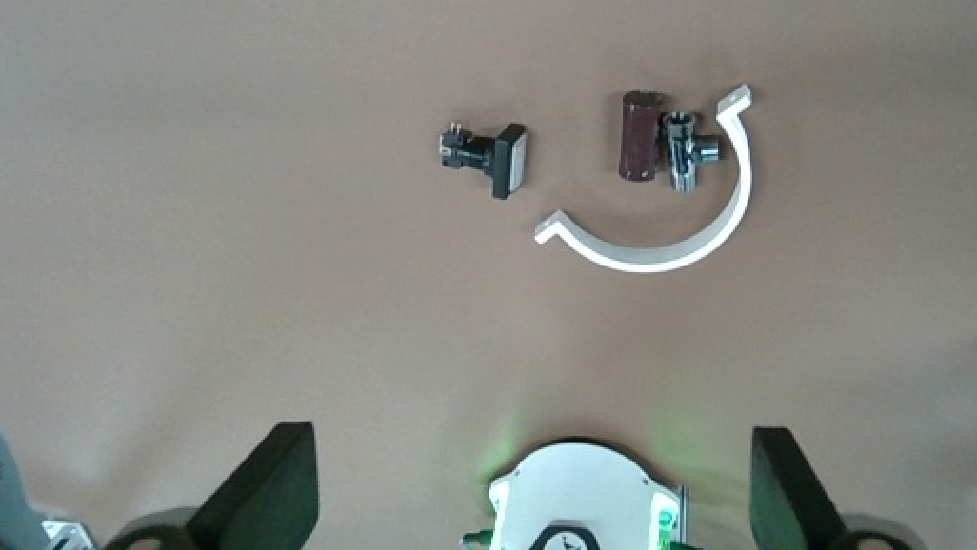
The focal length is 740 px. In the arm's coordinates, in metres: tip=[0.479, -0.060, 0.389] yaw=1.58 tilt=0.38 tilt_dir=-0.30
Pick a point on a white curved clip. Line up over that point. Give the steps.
White curved clip: pixel (677, 255)
Going straight down, the gripper lands at: (630, 32)
Offset right in the picture ≈ 0.038 m
Offset up in the picture ≈ -0.174 m
Picture right, in the arm's axes = (cos(yaw), sin(yaw)) = (cos(1.58), sin(1.58)) = (-0.009, 1.000)
Picture up, in the arm's axes = (-sin(yaw), cos(yaw)) = (-1.000, -0.009)
Move = offset right × picture right + offset up × picture up = 0.038 × (-0.009, 1.000) + (-0.174) × (-1.000, -0.009) = (0.174, 0.040) m
New position = tip + move = (0.479, -0.060) + (0.174, 0.040) = (0.653, -0.020) m
Length of the move = √(0.174² + 0.040²) = 0.179 m
Lined up to begin with (within 0.02 m)? 0.179 ≥ 0.02, so no
